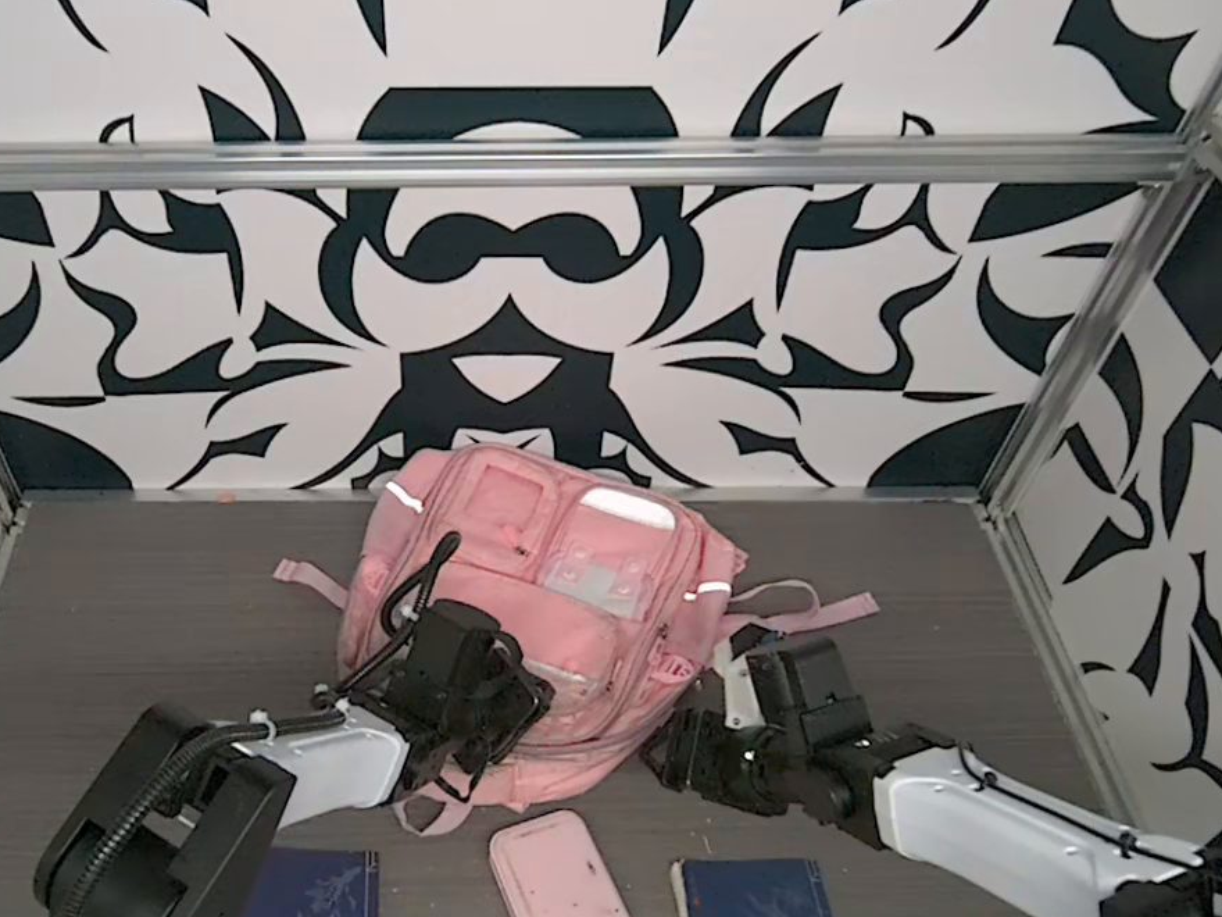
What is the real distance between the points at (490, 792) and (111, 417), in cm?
62.3
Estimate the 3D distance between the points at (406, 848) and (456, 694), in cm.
22.4
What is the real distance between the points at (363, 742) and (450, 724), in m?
0.141
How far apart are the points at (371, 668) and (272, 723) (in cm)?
21.5
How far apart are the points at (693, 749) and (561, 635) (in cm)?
28.1
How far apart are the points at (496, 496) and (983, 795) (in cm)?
68.4
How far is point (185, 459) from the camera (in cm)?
124.9
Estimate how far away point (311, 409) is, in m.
1.189
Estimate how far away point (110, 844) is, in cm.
47.3
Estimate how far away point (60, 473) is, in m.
1.260
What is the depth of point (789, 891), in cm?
92.5
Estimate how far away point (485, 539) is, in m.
1.144
